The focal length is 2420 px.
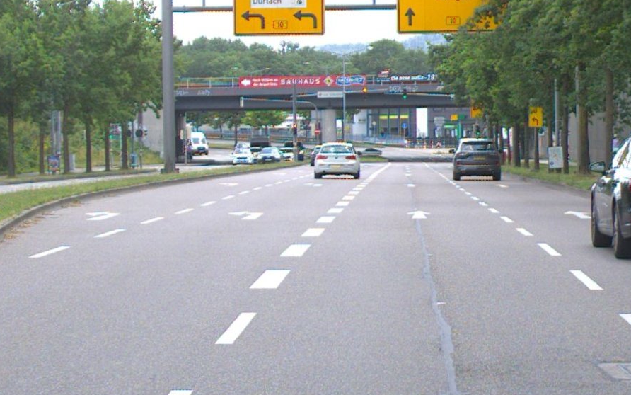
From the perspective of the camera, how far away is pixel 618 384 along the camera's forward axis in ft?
45.5

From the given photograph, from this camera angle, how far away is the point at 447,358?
15177mm

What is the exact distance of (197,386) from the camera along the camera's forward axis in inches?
539

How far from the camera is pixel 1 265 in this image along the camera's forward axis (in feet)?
83.5

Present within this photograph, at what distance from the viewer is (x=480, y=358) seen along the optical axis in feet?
50.0
